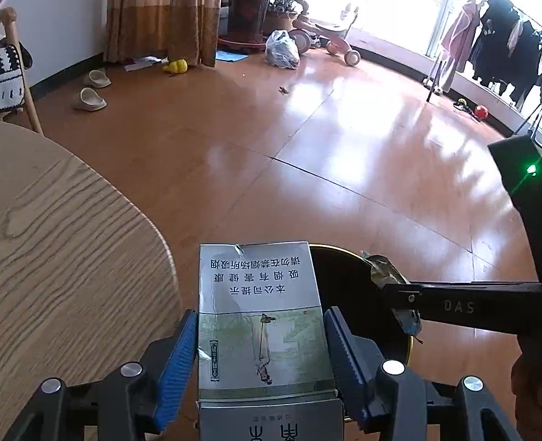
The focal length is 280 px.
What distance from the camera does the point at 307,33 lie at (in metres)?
2.074

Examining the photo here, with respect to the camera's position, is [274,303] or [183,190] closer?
[274,303]

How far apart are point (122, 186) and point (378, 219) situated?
2.639 ft

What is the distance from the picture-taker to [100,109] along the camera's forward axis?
43.52 inches

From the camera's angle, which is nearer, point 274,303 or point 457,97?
point 274,303

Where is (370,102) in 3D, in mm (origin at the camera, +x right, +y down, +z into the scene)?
(613, -737, 1582)

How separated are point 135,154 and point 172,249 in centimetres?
44.2

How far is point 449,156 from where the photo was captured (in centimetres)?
135.2

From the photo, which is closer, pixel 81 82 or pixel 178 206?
pixel 178 206

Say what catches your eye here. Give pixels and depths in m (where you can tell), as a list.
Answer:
- wooden floor [304,143]: 1.086 m
- cigarette pack [264,346]: 0.105 m
- bench [4,277]

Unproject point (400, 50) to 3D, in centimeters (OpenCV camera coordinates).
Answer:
(133.7, -176.9, 231.8)

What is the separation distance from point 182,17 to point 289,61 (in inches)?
30.28

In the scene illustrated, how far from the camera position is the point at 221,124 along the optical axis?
3.584 ft

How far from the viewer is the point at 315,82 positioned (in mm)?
1640

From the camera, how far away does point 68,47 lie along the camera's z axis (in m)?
1.255

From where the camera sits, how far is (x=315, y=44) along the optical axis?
2.368 metres

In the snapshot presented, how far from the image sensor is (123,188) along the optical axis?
77.9 centimetres

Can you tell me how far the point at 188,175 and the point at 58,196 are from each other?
71.3cm
